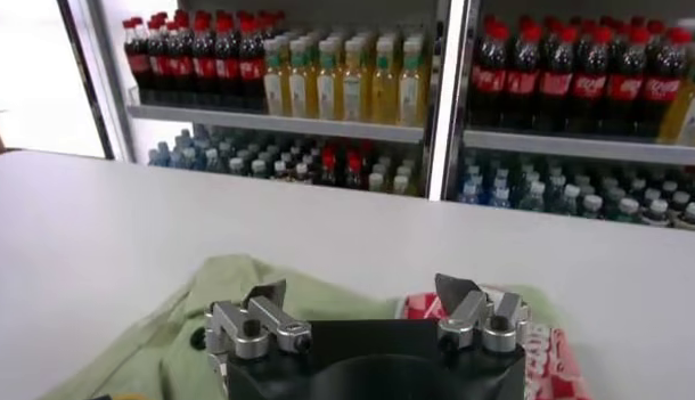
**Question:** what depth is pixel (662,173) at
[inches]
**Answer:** 40.3 inches.

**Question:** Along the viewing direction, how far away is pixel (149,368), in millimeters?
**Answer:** 246 millimeters.

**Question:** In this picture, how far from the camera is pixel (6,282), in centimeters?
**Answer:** 33.2 centimeters.

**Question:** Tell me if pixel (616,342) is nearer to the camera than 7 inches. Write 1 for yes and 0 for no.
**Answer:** 0

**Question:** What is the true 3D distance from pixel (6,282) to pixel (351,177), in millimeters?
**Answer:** 800 millimeters.

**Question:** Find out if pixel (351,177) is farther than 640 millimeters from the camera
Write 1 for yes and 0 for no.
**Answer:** 1

